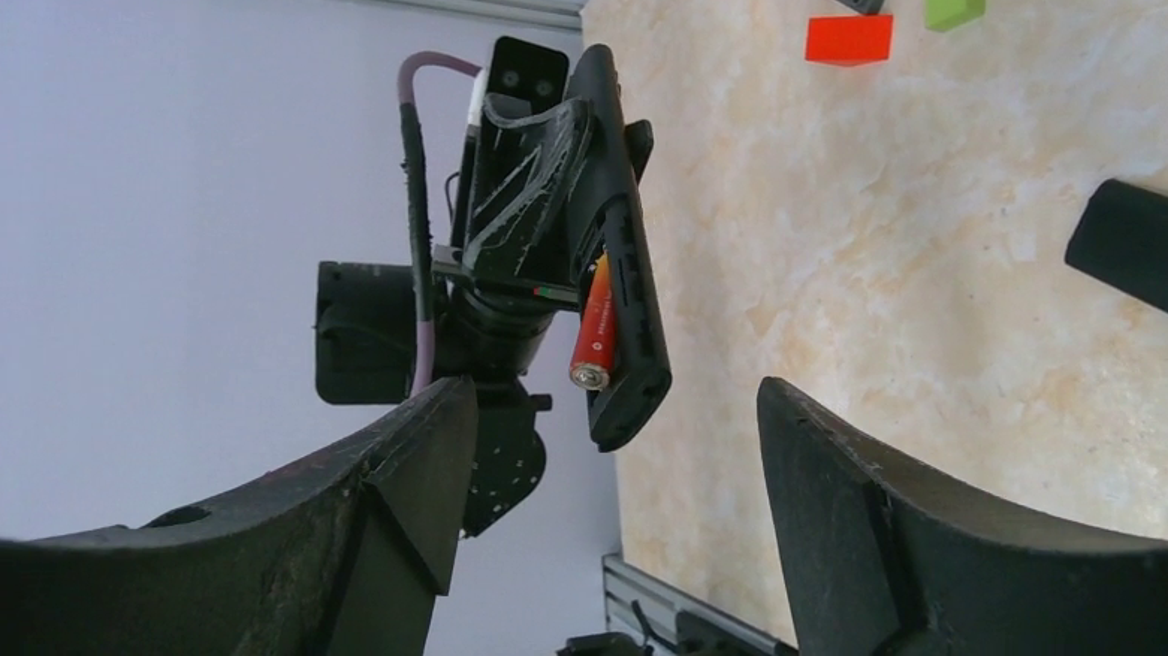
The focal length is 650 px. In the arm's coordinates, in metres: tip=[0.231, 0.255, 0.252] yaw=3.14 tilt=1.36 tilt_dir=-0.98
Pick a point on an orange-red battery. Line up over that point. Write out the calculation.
Orange-red battery: at (591, 365)
Going straight down, the gripper lands at: (642, 390)
Gap right in the picture ~ -0.007 m
Gap up in the picture ~ 0.006 m
Picture right, in the arm's axes = (cos(yaw), sin(yaw)) = (cos(3.14), sin(3.14)) = (-1.000, 0.002)
Picture up, in the arm's axes = (-sin(yaw), cos(yaw)) = (-0.002, -1.000)
Move = gap right * picture right + gap up * picture up = -0.007 * (-1.000, 0.002) + 0.006 * (-0.002, -1.000) = (0.007, -0.006) m
Goal = tip + move = (0.231, 0.255) + (0.007, -0.006) = (0.238, 0.249) m
Distance to move = sqrt(0.007**2 + (-0.006)**2) = 0.009 m
Lined up before moving (within 0.02 m)? 0.009 < 0.02, so yes
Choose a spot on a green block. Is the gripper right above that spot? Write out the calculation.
Green block: at (962, 12)
Going straight down, the gripper lands at: (642, 390)
Gap right in the picture ~ -0.084 m, after correcting for the viewing angle (in raw pixels, the point is right of the landing spot)
Gap up in the picture ~ 0.178 m
Picture right, in the arm's axes = (cos(yaw), sin(yaw)) = (cos(3.14), sin(3.14)) = (-1.000, 0.002)
Picture up, in the arm's axes = (-sin(yaw), cos(yaw)) = (-0.002, -1.000)
Move = gap right * picture right + gap up * picture up = -0.084 * (-1.000, 0.002) + 0.178 * (-0.002, -1.000) = (0.084, -0.178) m
Goal = tip + move = (0.231, 0.255) + (0.084, -0.178) = (0.315, 0.077) m
Distance to move = sqrt(0.084**2 + (-0.178)**2) = 0.197 m
Lined up (within 0.02 m)? 0.197 >= 0.02, so no
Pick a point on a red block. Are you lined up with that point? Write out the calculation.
Red block: at (847, 39)
Going straight down, the gripper lands at: (642, 390)
Gap right in the picture ~ -0.155 m, after correcting for the viewing angle (in raw pixels, the point is right of the landing spot)
Gap up in the picture ~ 0.194 m
Picture right, in the arm's axes = (cos(yaw), sin(yaw)) = (cos(3.14), sin(3.14)) = (-1.000, 0.002)
Picture up, in the arm's axes = (-sin(yaw), cos(yaw)) = (-0.002, -1.000)
Move = gap right * picture right + gap up * picture up = -0.155 * (-1.000, 0.002) + 0.194 * (-0.002, -1.000) = (0.155, -0.194) m
Goal = tip + move = (0.231, 0.255) + (0.155, -0.194) = (0.386, 0.061) m
Distance to move = sqrt(0.155**2 + (-0.194)**2) = 0.248 m
Lined up (within 0.02 m)? 0.248 >= 0.02, so no
